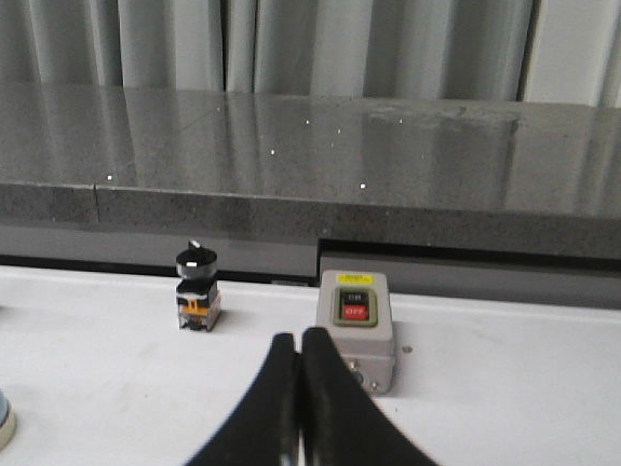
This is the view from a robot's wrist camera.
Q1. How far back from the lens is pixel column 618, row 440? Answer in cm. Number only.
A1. 36.7

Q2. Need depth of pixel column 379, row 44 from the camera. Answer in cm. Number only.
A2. 109.3

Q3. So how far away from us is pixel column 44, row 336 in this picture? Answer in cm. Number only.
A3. 45.6

